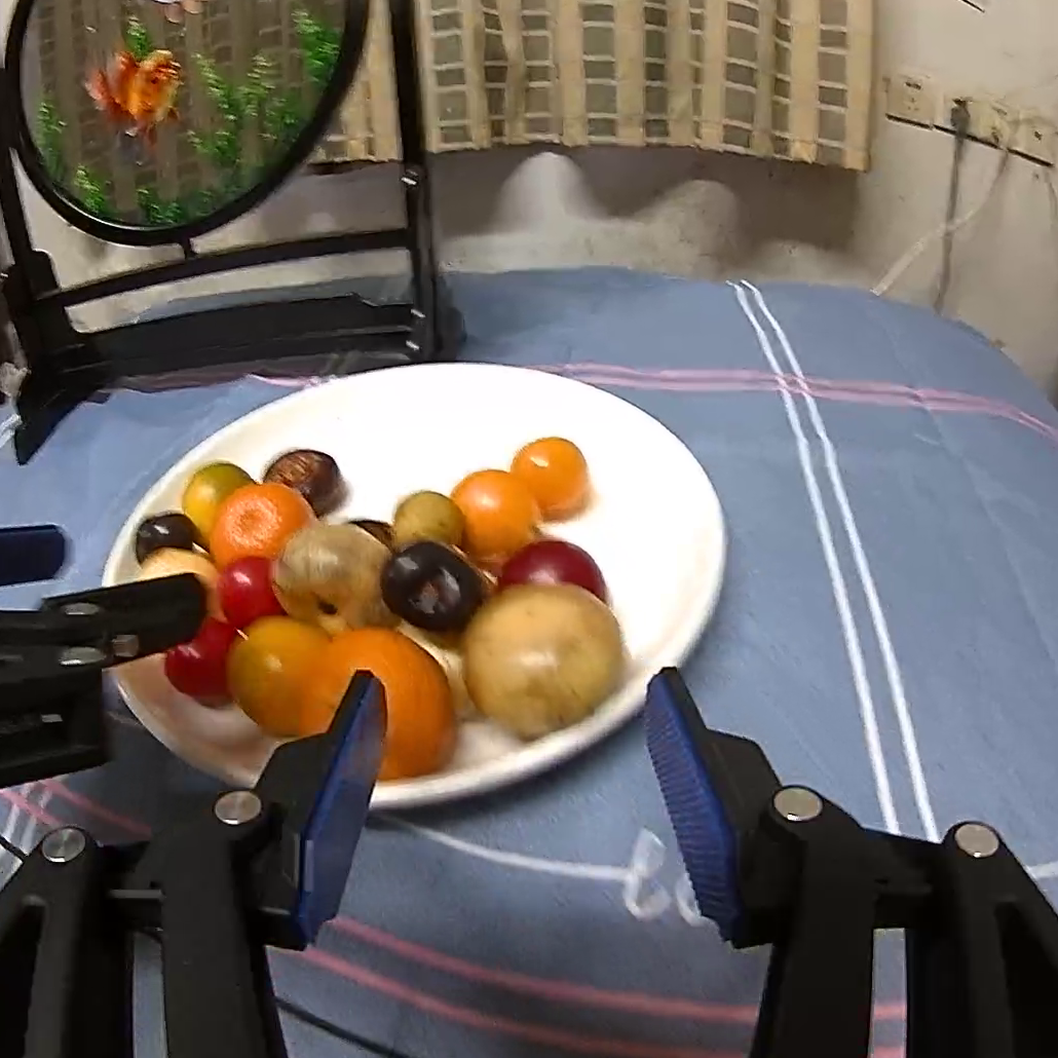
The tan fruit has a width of 4.4 centimeters.
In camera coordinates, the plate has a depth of 27.4 centimeters.
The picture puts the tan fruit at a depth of 15.9 centimeters.
